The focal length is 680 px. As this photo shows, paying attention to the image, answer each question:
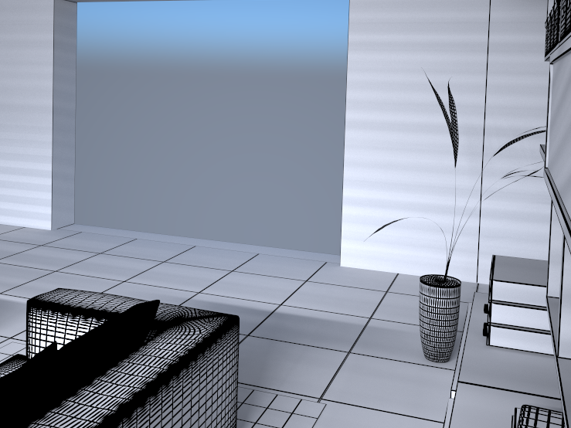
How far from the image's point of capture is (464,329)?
319cm

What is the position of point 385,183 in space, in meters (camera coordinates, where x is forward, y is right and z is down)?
(5.45, 0.79, -0.25)

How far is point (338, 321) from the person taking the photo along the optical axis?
14.5ft

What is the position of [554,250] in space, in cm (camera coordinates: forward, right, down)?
(232, 88, 12)

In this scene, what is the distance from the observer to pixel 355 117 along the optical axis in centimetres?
544

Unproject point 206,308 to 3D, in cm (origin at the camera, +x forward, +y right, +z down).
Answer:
(454, -52, 61)

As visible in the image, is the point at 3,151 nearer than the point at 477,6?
No

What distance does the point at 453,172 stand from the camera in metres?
5.28

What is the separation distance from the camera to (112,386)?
84.5 inches

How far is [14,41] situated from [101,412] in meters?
5.32

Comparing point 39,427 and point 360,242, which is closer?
point 39,427

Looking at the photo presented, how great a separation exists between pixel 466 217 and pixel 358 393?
2.29m

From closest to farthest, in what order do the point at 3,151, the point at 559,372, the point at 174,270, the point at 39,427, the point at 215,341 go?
the point at 559,372 < the point at 39,427 < the point at 215,341 < the point at 174,270 < the point at 3,151

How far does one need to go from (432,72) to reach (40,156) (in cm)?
375

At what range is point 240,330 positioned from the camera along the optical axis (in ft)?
13.8

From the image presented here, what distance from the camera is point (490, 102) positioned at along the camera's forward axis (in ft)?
16.7

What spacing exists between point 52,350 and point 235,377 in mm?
929

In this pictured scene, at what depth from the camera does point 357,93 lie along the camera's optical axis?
5396 mm

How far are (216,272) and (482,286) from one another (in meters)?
2.01

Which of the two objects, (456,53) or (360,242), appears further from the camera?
(360,242)

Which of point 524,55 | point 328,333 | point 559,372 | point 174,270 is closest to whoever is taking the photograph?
point 559,372

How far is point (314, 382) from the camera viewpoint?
3.54m

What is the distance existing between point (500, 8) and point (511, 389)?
335 centimetres
